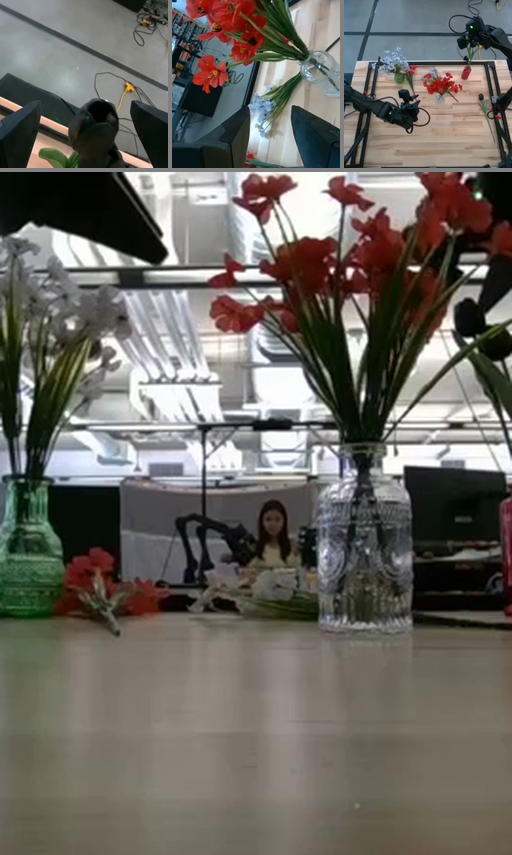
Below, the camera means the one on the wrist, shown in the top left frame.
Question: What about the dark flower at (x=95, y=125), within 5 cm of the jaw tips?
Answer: Yes

